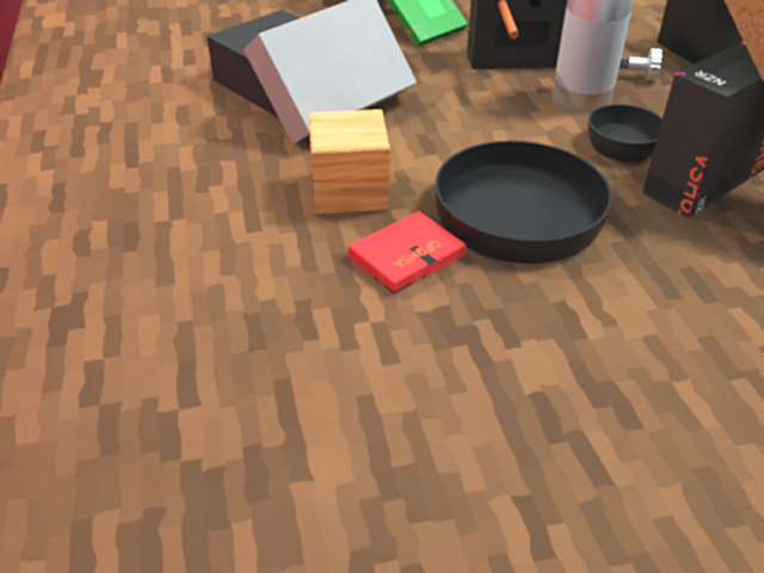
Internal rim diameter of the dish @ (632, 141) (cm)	4.9 centimetres
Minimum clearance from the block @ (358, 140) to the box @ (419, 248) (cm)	2.0 centimetres
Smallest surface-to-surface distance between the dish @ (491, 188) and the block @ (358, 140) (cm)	2.7 centimetres
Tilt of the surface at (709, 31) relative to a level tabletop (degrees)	90 degrees
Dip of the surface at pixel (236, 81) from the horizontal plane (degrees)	90 degrees
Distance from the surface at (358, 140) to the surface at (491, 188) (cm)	9.4 centimetres
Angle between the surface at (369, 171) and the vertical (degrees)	0 degrees
